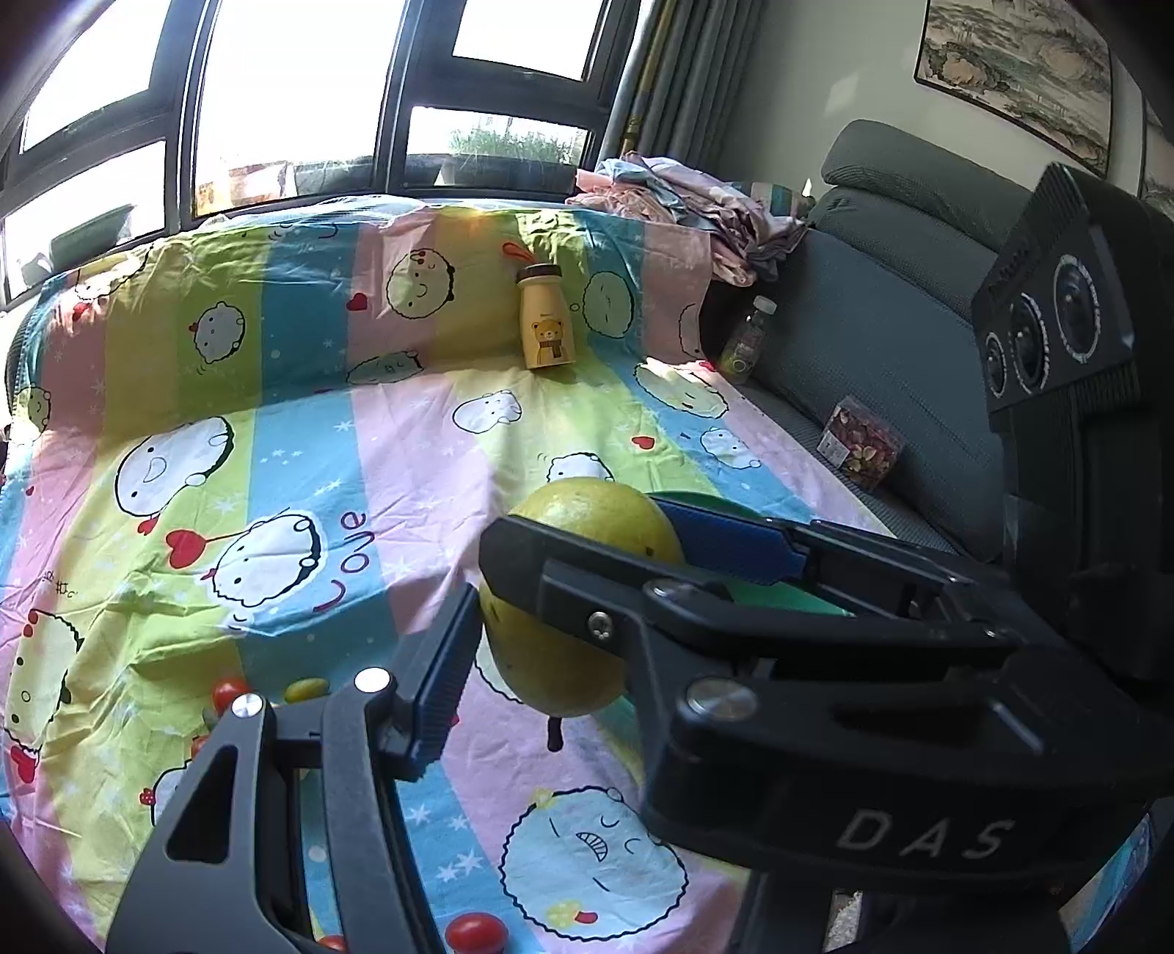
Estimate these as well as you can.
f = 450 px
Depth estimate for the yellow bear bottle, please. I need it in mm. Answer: 552 mm.
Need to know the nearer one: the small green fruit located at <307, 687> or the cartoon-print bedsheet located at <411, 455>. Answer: The small green fruit.
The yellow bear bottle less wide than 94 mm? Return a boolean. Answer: True
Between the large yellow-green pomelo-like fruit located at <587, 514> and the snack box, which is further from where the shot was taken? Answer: The snack box.
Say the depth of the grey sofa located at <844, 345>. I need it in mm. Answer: 664 mm.
